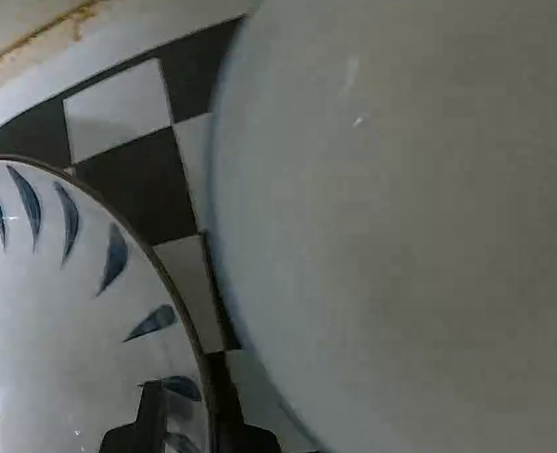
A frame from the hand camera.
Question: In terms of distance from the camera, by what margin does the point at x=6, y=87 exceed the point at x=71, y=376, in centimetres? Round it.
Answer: 2 centimeters

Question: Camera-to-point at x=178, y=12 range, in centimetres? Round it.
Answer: 15 centimeters

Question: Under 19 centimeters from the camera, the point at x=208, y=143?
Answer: yes

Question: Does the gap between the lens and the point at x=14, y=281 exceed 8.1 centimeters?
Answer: yes

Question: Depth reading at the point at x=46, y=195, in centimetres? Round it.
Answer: 13 centimeters

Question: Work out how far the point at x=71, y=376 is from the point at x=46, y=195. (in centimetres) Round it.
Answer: 7 centimeters

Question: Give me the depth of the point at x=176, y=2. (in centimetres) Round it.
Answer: 15 centimeters

